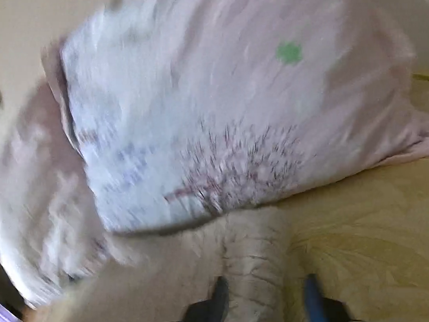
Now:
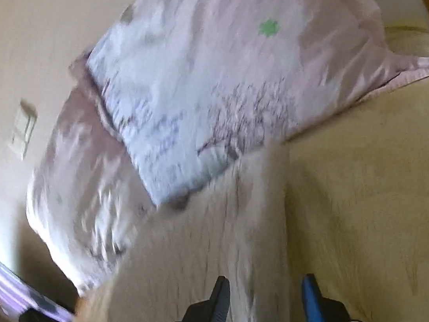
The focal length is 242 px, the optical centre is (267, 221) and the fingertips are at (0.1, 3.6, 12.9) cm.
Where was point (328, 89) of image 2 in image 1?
[347, 149]
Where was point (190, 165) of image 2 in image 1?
[157, 212]
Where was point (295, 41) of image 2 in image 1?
[319, 78]
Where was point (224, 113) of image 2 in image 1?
[208, 157]
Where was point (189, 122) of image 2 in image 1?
[161, 158]
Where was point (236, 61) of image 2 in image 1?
[236, 90]
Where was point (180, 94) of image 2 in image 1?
[155, 119]
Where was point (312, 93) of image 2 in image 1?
[326, 151]
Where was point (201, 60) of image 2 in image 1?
[190, 78]
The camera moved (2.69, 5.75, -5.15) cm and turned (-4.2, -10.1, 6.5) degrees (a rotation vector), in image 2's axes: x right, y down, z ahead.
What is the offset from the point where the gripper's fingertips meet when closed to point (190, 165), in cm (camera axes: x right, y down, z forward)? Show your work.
Match in image 1: (157, 212)
Lens distortion: too large to triangulate
Depth ≈ 30.6 cm
Right of the camera ≈ -10.2 cm
Down from the camera ≈ -7.5 cm
Offset = (right, down, depth) - fingertips = (-10.2, -7.5, 30.6) - (0.1, 3.6, 12.9) = (-10.3, -11.1, 17.7) cm
Between the fingers? no
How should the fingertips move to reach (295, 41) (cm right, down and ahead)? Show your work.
Match in image 1: (319, 78)
Lens distortion: large, but it has little effect on this depth
Without the rotation = (319, 78) rotated by (4.2, 10.1, -6.5) degrees = (350, 36)
Disparity in x = 350 - 295 = 55 px
Pixels from centre = 350 - 267 = 83 px
Depth = (focal length × move right - pixels from centre × move ahead) / disparity = (242 × 2.69 - 83 × (-5.15)) / 55 = (650.98 - (-427.45)) / 55 = 1078.43 / 55 = 19.6 cm
Right of the camera ≈ 2.8 cm
Down from the camera ≈ -18.4 cm
Offset = (right, down, depth) - fingertips = (2.8, -18.4, 19.6) - (0.1, 3.6, 12.9) = (2.7, -22.0, 6.7) cm
Between the fingers? no
